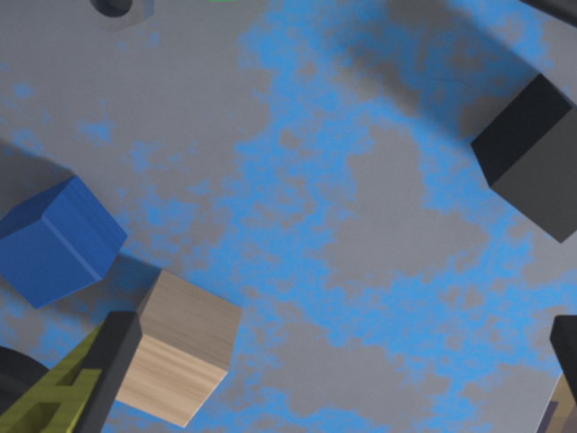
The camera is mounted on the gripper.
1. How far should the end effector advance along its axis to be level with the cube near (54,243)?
118 mm
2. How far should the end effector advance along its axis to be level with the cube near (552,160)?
114 mm
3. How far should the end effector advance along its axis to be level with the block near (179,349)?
110 mm
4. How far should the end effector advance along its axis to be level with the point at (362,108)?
157 mm
